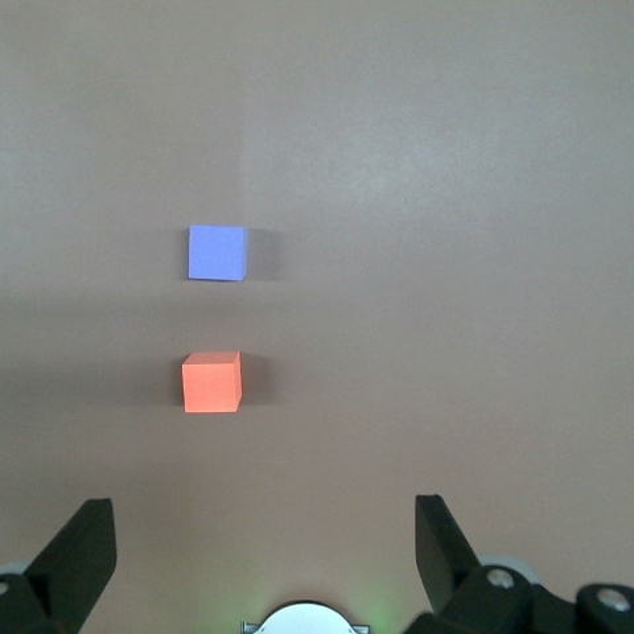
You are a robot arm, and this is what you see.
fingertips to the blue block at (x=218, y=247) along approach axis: 17 in
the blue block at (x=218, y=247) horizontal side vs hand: left
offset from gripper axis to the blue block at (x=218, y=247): 3 in left; 4 in up
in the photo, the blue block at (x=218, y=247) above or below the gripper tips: above
